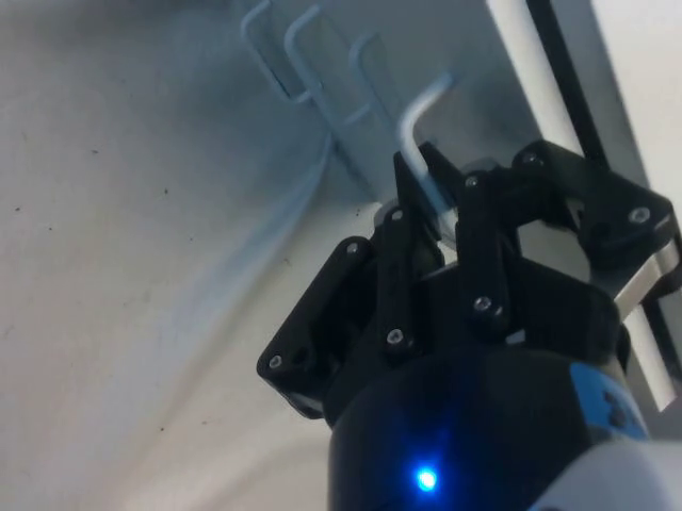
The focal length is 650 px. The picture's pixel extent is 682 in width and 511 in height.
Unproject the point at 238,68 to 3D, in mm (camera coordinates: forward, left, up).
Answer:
(478, 77, 146)

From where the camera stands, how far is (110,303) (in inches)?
19.87

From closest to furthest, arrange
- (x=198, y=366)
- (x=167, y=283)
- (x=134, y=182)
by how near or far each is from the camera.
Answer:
(x=134, y=182), (x=167, y=283), (x=198, y=366)

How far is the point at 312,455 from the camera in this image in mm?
663

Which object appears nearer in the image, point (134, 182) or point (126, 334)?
point (134, 182)

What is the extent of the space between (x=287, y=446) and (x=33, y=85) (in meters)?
0.396

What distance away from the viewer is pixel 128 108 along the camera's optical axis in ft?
1.494

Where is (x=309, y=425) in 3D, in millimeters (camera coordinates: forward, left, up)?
(645, 34, -158)

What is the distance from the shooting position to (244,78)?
0.483 metres

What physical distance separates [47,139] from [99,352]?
6.76 inches

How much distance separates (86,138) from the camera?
17.78 inches

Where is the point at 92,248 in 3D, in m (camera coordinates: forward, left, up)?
(0.482, 0.186, 0.014)

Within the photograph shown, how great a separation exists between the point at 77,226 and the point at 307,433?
30.7 centimetres

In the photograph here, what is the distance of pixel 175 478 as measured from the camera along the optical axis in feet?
1.954

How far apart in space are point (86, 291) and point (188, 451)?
0.612 feet

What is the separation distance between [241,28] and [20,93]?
0.488 feet

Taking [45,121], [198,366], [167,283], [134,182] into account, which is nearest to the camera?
[45,121]

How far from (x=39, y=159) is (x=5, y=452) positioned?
238 millimetres

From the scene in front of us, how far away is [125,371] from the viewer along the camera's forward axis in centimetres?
53.2

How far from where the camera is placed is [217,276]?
53.6 cm

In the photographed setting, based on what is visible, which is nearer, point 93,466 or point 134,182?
point 134,182

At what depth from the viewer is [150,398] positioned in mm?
553

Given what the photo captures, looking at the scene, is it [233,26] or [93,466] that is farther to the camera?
[93,466]
